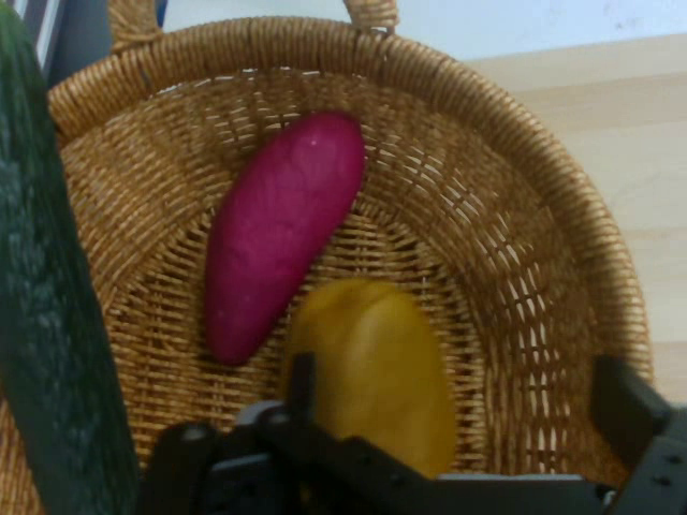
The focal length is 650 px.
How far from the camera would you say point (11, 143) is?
215mm

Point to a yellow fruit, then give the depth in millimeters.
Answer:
[377, 370], 217 millimeters

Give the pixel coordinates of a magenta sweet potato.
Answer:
(278, 236)

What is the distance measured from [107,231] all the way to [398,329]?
145 mm

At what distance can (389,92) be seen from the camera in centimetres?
25.0

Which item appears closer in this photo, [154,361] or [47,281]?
[47,281]

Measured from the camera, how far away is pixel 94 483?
0.211m

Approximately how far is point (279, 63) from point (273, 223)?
0.064m

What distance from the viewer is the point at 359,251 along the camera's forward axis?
0.939 ft

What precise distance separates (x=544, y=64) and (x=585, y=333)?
148 millimetres

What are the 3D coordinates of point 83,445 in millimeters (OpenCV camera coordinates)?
(-84, 61, 211)

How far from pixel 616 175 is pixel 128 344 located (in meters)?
0.228

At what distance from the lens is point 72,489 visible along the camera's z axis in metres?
0.209

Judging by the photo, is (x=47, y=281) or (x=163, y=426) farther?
(x=163, y=426)

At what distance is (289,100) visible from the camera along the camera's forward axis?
273 millimetres

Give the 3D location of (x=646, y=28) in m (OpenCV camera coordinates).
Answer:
(0.145, -0.110, 0.314)

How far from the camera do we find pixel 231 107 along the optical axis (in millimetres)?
278

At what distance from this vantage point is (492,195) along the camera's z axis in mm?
249

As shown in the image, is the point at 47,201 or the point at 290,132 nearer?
the point at 47,201
